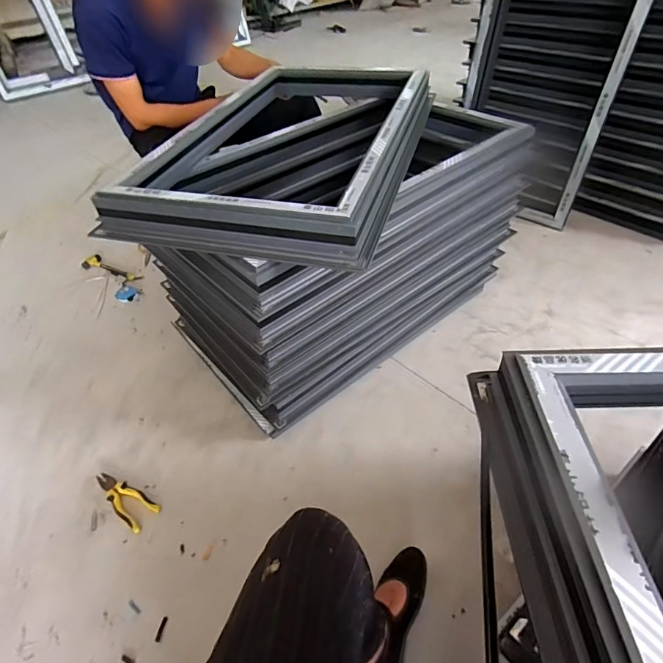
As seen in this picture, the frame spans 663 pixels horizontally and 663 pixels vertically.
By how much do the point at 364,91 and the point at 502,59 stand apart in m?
0.666

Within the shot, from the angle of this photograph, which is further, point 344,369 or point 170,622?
point 344,369

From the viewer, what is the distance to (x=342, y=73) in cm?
136.9

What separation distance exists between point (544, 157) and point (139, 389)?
1.684 m

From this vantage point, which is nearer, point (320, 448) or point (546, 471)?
point (546, 471)

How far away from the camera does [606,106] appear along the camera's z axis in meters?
1.456

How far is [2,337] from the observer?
149.1cm

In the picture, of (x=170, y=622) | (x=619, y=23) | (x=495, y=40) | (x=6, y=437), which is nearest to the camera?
(x=170, y=622)

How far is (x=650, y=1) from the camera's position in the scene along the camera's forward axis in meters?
1.246

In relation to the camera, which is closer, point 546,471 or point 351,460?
point 546,471

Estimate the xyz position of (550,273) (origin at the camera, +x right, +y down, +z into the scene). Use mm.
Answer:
(787, -207, 1559)

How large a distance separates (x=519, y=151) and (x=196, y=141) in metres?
0.819

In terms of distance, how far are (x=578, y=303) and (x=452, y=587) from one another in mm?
1045

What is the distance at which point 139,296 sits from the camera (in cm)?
158.5

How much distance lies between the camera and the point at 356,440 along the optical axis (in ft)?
3.640

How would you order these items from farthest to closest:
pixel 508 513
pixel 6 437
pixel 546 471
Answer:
1. pixel 6 437
2. pixel 508 513
3. pixel 546 471

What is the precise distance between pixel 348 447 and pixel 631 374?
2.489 ft

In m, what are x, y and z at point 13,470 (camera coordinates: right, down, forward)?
(-0.828, 0.362, 1.129)

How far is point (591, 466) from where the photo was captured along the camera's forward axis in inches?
14.32

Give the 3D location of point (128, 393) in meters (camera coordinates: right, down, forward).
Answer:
(-0.594, 0.182, 1.271)

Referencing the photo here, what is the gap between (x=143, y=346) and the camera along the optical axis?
1406mm

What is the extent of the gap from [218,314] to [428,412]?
23.03 inches

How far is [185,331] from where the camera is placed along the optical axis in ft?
4.391
